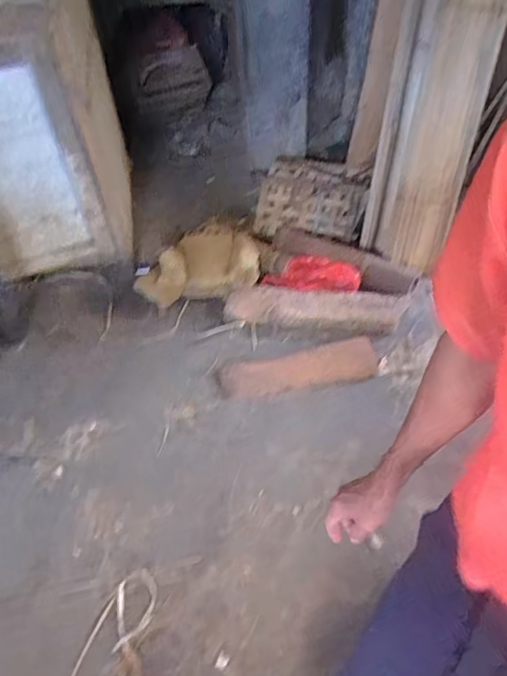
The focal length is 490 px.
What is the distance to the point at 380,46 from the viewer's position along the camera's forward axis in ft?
5.390

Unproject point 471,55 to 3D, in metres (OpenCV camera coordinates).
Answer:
(0.606, -0.785, 1.361)

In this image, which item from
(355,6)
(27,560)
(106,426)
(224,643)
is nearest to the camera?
(224,643)

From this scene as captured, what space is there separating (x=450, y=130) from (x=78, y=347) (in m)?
1.308

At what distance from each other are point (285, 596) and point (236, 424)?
42.5 centimetres

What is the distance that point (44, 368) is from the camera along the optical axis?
4.704 feet

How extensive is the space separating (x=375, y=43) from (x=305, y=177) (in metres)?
0.479

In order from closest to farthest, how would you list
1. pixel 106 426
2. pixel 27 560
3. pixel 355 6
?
pixel 27 560 < pixel 106 426 < pixel 355 6

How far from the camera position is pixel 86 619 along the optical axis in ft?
3.480

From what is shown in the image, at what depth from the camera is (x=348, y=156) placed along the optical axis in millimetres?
1802

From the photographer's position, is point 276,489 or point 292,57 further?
point 292,57

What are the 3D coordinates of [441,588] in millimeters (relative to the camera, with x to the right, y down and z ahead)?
(211, 280, 548)

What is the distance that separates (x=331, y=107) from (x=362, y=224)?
0.837m

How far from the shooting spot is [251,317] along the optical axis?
1484 millimetres

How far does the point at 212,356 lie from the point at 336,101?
144.0 centimetres

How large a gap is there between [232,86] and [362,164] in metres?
0.877

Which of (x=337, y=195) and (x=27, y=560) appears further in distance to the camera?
(x=337, y=195)

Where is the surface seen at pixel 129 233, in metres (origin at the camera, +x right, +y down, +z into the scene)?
(-0.399, -0.337, 1.579)

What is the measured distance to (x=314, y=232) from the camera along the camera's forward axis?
1.682 meters

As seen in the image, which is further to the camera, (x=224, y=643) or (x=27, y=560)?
(x=27, y=560)

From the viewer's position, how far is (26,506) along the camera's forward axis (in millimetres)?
1206

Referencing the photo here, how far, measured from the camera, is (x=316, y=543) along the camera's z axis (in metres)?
1.101

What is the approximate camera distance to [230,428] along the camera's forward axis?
1284mm
